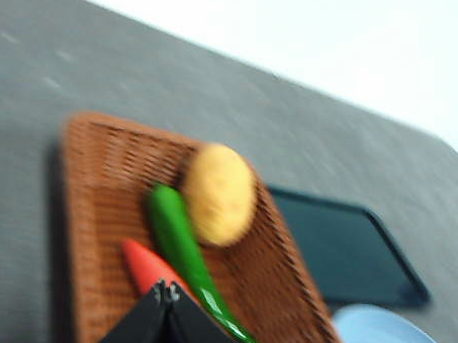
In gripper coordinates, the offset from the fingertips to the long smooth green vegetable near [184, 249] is 1.4 centimeters right, 8.3 centimeters down and 20.0 centimeters forward.
